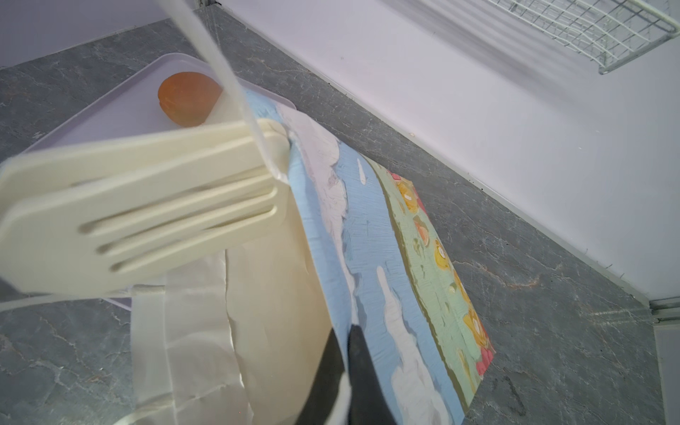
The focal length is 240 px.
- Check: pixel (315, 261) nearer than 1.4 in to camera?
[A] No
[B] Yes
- A
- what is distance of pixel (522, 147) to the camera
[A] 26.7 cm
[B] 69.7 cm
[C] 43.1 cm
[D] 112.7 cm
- C
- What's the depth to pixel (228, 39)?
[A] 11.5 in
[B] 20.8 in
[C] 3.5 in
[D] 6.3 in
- B
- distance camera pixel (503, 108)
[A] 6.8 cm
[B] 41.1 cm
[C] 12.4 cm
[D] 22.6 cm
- B
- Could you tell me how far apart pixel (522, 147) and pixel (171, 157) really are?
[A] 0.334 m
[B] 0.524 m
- B
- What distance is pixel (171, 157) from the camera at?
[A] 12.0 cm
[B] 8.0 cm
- B
